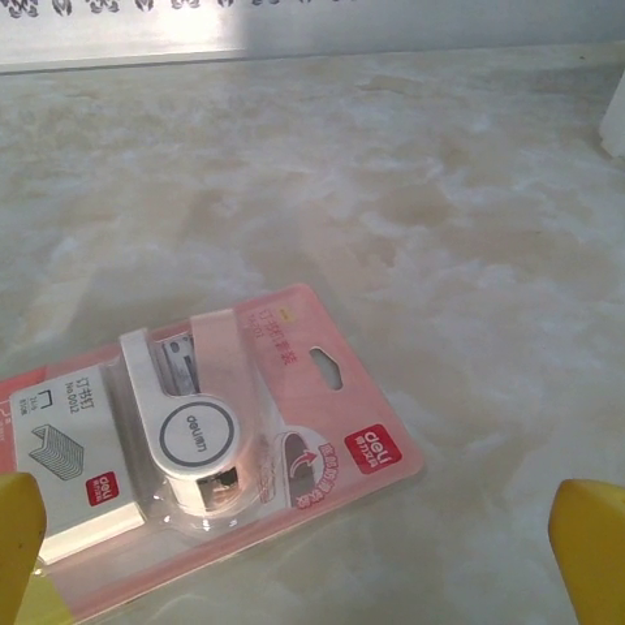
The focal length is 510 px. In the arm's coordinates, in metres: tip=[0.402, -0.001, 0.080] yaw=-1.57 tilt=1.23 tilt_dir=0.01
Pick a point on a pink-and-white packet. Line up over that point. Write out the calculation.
Pink-and-white packet: pixel (195, 430)
Spot straight below the gripper: (294, 609)
Gap right in the image: about -0.029 m
Gap up in the image: about 0.039 m
Image right, in the arm's axes = (cos(yaw), sin(yaw)) = (cos(-1.57), sin(-1.57)) = (0.001, -1.000)
Image up, in the arm's axes = (-sin(yaw), cos(yaw)) = (1.000, 0.001)
Move = gap right * image right + gap up * image up = -0.029 * (0.001, -1.000) + 0.039 * (1.000, 0.001) = (0.039, 0.029) m
New position = tip + move = (0.402, -0.001) + (0.039, 0.029) = (0.441, 0.028) m
Distance to move = sqrt(0.039^2 + 0.029^2) = 0.049 m
Lined up already (within 0.02 m)? 0.049 >= 0.02, so no
